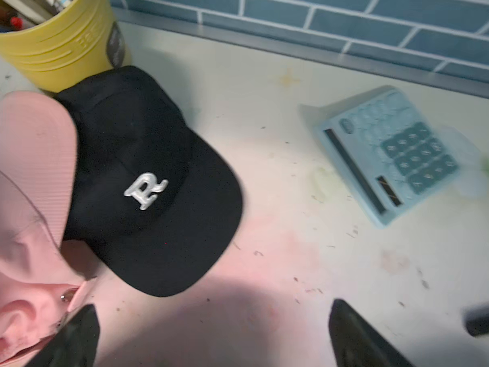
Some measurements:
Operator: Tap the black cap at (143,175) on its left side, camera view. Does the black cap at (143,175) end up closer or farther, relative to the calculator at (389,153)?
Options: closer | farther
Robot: closer
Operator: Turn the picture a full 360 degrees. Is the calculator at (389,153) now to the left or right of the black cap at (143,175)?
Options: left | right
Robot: right
